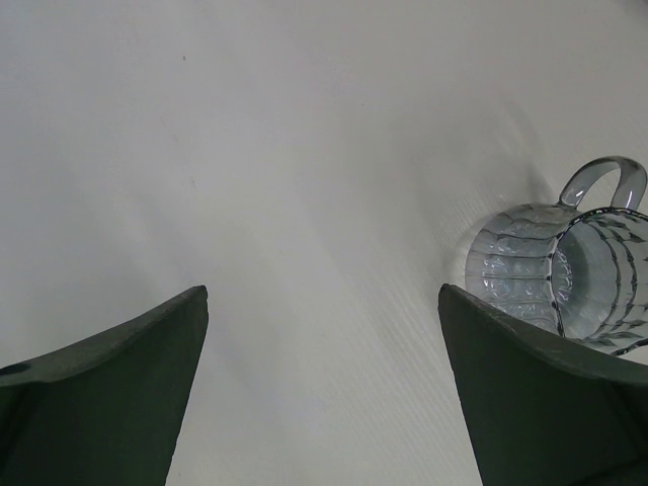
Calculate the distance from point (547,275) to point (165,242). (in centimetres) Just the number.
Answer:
26.4
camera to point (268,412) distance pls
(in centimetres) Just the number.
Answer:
29.6
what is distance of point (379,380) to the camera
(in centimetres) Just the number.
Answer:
29.9
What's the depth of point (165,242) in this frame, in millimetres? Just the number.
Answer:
307
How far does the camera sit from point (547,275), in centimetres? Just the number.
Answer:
21.8
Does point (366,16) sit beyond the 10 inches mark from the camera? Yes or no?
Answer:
Yes
